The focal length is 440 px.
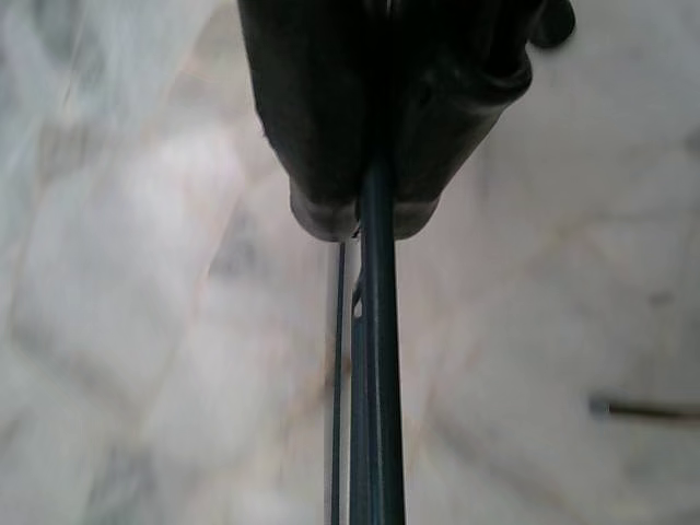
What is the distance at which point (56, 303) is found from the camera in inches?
34.60

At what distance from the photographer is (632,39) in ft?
3.028

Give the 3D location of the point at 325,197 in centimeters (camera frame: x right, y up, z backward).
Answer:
(-0.4, 1.2, -7.5)

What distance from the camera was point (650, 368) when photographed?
892 mm

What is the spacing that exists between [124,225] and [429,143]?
93.6 cm

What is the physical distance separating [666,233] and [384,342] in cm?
108.1

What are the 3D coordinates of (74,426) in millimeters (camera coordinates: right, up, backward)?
(-556, -317, -874)

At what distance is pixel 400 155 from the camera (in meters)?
0.067

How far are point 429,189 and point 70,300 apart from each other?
0.995m

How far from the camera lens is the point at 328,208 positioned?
0.260 ft

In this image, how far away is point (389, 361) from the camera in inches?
2.42

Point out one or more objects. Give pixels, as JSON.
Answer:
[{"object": "thin dark wire hanger", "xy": [376, 383]}]

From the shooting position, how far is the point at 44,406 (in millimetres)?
875

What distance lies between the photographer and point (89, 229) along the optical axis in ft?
2.882
